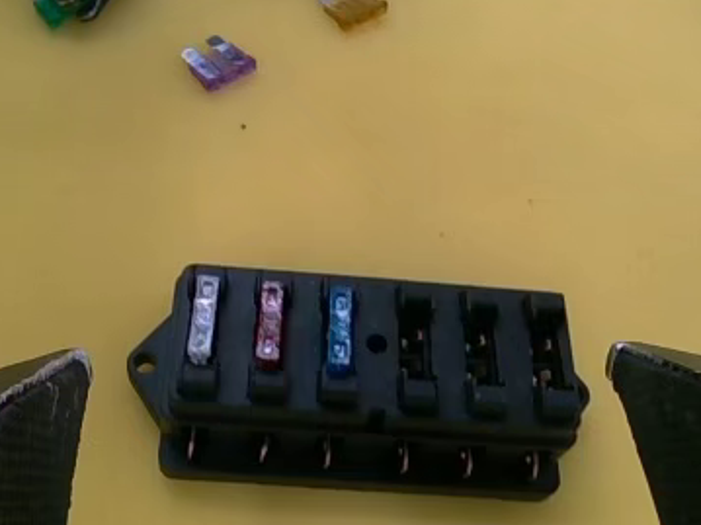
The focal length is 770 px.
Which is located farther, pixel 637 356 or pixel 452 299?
pixel 452 299

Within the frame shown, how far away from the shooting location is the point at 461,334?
0.605 ft

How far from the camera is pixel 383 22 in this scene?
0.894 feet

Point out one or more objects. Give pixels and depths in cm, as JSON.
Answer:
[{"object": "blue fuse", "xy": [338, 328], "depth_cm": 17.6}]

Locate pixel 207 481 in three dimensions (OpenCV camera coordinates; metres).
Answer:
(-0.034, 0.052, 0.177)

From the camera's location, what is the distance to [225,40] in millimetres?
257

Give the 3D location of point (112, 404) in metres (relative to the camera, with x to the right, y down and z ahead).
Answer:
(-0.061, 0.036, 0.191)

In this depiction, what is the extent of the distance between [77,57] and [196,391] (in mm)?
138

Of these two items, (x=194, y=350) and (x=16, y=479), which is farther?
(x=194, y=350)

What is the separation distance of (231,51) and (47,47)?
2.39 inches

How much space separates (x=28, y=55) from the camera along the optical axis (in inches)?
9.65

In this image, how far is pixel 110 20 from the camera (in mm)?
257

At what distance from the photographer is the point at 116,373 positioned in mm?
195

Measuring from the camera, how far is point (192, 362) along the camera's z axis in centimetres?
16.7

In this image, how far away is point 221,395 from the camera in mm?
167

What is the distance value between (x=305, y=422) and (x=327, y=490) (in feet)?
0.09

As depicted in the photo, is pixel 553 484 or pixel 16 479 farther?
pixel 553 484
